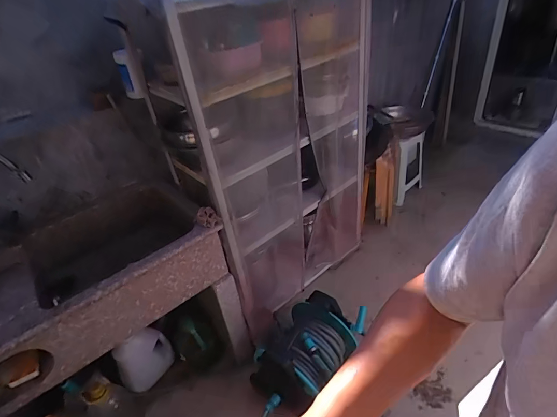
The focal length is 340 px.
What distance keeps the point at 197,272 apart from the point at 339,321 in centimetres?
52.9

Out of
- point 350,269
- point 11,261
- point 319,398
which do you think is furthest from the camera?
point 350,269

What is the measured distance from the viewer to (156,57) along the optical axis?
100.0 cm

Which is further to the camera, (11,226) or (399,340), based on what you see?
(11,226)

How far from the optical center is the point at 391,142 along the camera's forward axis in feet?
5.898

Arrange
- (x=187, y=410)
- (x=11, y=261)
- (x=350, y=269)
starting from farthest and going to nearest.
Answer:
(x=350, y=269), (x=187, y=410), (x=11, y=261)

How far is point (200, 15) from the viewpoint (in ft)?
3.347

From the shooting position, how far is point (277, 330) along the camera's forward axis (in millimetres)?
1440

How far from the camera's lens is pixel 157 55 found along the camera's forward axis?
98.6 centimetres

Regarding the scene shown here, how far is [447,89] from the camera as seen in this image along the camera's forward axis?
2526 mm

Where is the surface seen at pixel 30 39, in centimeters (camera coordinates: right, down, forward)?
(-79.5, -54.6, 112.3)

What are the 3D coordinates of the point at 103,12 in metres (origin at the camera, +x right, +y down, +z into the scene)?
(-0.538, -0.604, 1.067)

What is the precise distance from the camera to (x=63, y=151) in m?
1.199

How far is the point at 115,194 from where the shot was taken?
1.307 metres

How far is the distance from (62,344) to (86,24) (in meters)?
0.968

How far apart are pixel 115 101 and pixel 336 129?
881 millimetres

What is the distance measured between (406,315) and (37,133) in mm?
1264

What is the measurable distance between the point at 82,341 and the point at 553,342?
105.1 cm

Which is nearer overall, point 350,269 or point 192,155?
point 192,155

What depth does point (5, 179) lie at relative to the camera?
3.720 ft

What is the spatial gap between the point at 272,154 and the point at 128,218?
61.3cm

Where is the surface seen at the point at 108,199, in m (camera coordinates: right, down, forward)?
(-0.638, -0.034, 1.302)

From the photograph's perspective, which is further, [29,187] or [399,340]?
[29,187]
